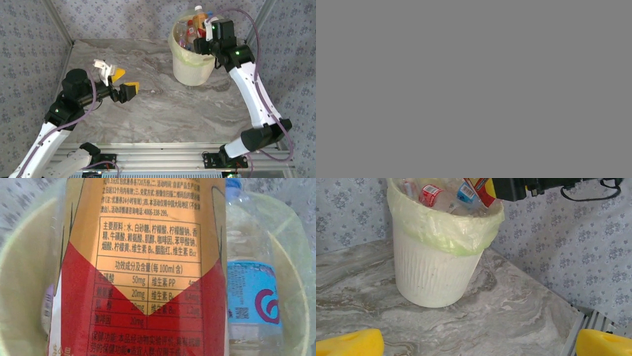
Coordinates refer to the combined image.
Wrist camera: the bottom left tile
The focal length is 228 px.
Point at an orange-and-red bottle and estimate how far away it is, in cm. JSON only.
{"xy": [141, 302], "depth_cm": 6.2}
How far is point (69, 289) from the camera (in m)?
0.067
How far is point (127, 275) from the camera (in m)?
0.063
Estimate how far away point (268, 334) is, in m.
0.154
